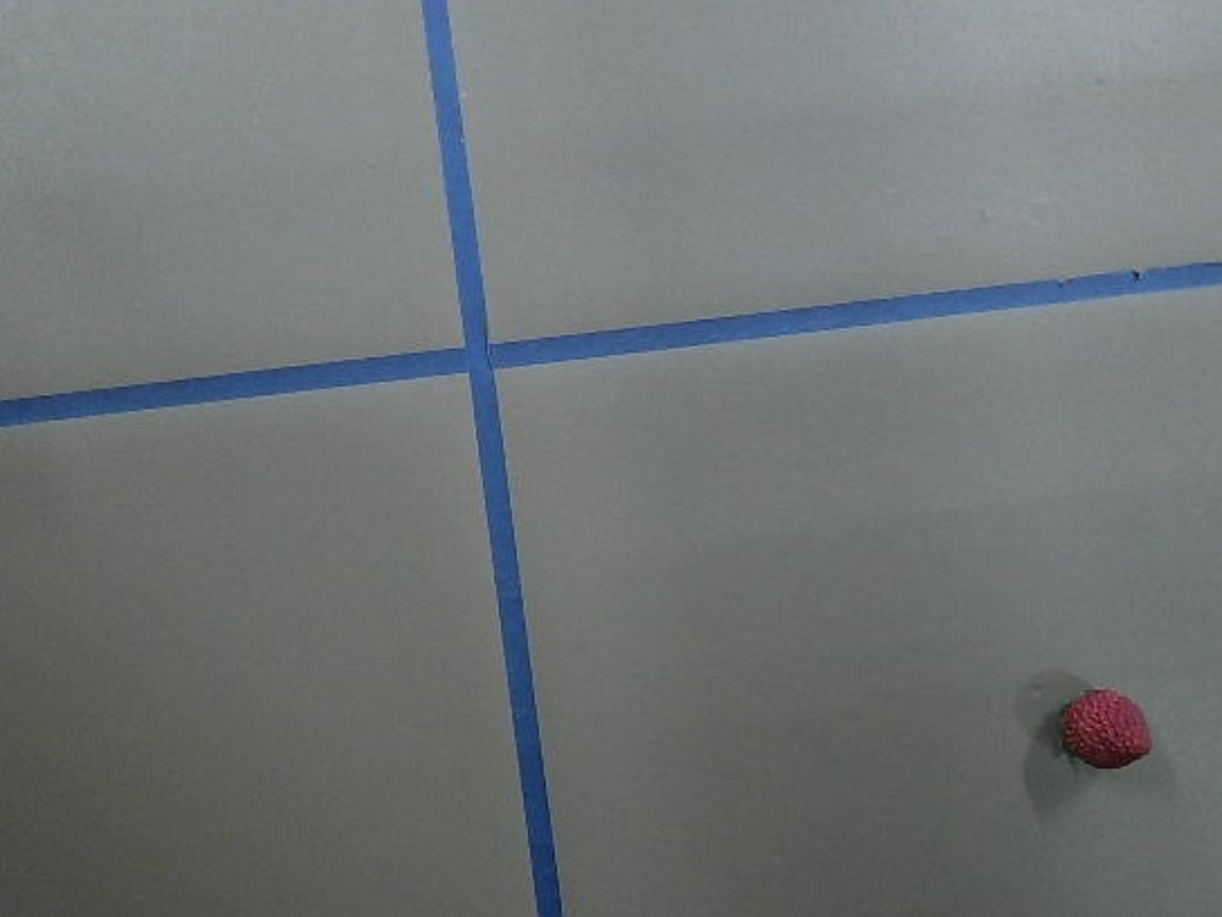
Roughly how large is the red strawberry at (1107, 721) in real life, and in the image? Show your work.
Physical size ≈ 2.9 cm
Opposite edges: (1107, 691), (1107, 767)
Apparent size = 767 − 691 = 76 px
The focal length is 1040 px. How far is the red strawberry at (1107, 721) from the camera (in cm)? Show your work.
Distance from the camera = focal length × physical size ÷ apparent size = 1040 × 2.9 ÷ 76 = 39.7 cm
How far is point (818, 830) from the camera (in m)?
0.42
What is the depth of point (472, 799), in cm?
41.5
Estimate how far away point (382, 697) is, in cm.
41.2
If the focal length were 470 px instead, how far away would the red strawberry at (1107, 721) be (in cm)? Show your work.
Distance from the camera = focal length × physical size ÷ apparent size = 470 × 2.9 ÷ 76 = 17.9 cm
